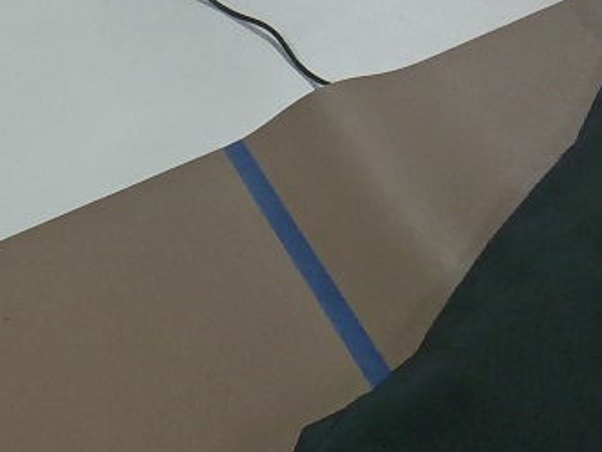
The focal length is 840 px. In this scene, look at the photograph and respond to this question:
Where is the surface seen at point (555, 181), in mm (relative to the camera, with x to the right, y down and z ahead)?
(111, -19, 385)

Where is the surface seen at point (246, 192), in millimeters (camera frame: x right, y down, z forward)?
(-25, -15, 390)

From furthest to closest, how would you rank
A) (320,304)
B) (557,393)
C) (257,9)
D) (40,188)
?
(257,9) → (40,188) → (320,304) → (557,393)

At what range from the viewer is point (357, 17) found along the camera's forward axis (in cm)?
60.9

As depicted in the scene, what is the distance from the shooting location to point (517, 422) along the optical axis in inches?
12.35

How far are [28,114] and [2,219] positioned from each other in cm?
8.8

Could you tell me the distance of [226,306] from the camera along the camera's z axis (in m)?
0.356

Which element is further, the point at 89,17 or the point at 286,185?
the point at 89,17

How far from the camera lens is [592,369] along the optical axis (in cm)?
33.0

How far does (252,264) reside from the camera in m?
0.368

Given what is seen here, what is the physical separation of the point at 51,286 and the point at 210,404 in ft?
0.305

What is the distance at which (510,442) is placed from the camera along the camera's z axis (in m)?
0.310

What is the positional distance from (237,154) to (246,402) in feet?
0.413

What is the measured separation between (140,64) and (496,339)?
356 millimetres

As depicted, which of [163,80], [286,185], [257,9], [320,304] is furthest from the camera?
[257,9]

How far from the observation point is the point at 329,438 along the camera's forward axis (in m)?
0.311

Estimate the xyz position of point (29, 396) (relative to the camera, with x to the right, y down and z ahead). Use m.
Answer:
(-0.111, 0.070, 0.334)

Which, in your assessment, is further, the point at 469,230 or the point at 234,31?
the point at 234,31

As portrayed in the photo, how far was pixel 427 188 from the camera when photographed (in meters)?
0.389

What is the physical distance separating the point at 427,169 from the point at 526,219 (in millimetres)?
51

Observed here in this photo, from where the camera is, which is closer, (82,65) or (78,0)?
(82,65)

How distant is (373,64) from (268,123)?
193 millimetres

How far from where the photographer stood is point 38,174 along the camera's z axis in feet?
1.752
